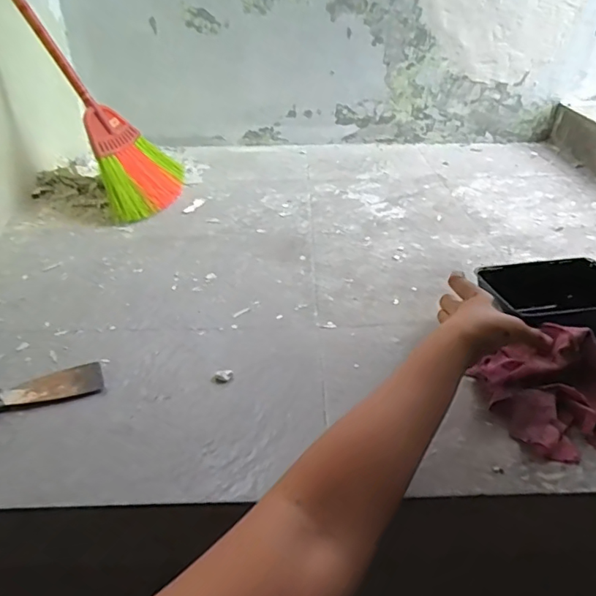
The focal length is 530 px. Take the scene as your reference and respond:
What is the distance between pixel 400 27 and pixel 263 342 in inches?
40.14

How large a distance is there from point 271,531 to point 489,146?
4.348 ft

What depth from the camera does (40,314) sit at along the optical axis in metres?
0.711

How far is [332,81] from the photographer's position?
1355mm

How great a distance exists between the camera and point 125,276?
2.632ft

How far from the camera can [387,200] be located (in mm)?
1064

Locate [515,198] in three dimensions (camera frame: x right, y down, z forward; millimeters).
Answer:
(445, -203, 1054)

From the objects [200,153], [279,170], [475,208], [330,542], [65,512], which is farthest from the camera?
[200,153]

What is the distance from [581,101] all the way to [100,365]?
1.360m

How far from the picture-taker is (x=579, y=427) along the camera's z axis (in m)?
0.498

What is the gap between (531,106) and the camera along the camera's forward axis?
137.7 cm

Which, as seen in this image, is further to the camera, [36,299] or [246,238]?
[246,238]

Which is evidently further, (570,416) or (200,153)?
(200,153)

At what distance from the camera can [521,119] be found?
1395 millimetres

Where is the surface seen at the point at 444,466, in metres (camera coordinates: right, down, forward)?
(0.131, 0.151, 0.473)

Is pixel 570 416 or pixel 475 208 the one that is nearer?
pixel 570 416

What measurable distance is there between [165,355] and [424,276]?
38.9 centimetres

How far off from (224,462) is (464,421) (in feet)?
0.765

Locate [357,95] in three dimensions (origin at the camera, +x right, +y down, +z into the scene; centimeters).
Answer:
(15.9, -53.5, 137.2)

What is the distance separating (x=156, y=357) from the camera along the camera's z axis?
625 mm

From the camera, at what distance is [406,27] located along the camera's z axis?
1.292 metres

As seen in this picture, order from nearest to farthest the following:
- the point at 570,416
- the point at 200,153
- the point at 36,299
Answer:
the point at 570,416, the point at 36,299, the point at 200,153

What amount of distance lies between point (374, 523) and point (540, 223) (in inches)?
29.94
